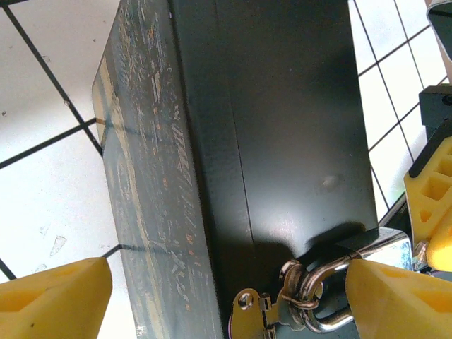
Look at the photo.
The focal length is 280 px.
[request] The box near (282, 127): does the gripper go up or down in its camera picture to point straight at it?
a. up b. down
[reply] a. up
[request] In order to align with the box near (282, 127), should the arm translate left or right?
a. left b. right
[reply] b. right
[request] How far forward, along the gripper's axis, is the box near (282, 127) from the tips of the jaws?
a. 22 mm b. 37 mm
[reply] a. 22 mm
